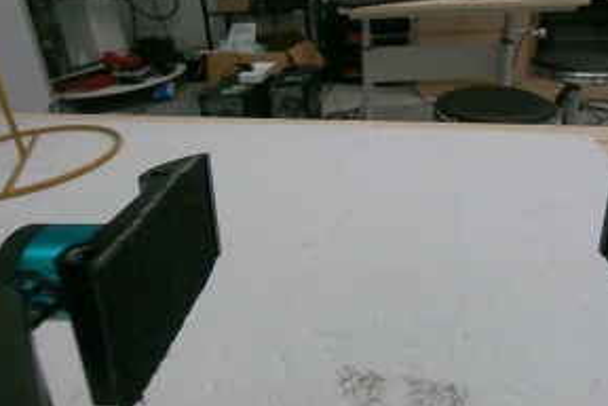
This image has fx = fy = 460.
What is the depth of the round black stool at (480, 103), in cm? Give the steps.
Physical size ≈ 29.8 cm
Opposite edges: (436, 102), (554, 107)
Size in pixels = √((554 - 436)² + (107 - 102)²) = 118 px
Distance from the camera = focal length · physical size / size in pixels = 460 · 29.8 / 118 = 116.2 cm
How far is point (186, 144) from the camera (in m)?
0.429
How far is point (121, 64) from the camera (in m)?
2.707
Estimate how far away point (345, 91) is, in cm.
282.9
